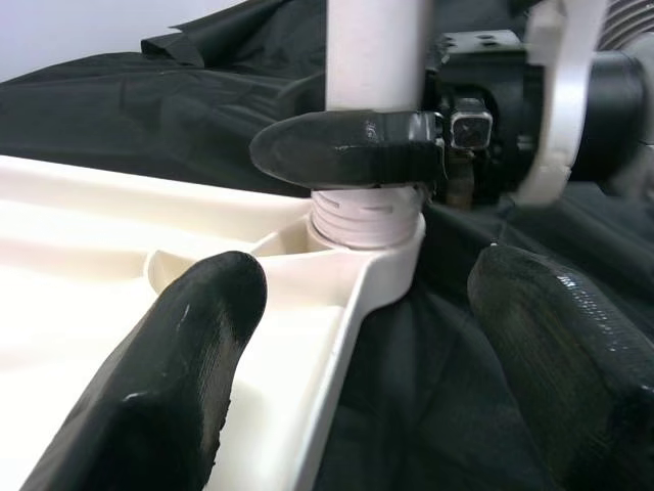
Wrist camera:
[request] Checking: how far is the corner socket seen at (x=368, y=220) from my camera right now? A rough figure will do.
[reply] About 18 centimetres from the camera.
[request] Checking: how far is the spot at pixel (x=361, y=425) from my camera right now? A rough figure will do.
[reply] About 16 centimetres from the camera.
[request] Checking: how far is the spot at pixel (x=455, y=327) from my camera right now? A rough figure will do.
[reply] About 20 centimetres from the camera.
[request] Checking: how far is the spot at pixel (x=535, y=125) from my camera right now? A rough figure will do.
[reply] About 13 centimetres from the camera.
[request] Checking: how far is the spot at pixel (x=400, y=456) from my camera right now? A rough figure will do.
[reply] About 15 centimetres from the camera.
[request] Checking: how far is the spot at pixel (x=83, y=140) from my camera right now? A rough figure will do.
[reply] About 30 centimetres from the camera.
